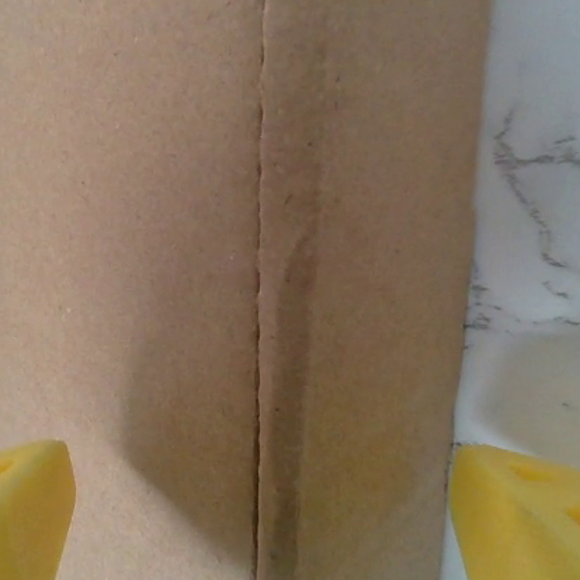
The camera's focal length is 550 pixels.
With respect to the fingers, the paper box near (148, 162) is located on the left.
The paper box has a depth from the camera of 8.7cm.
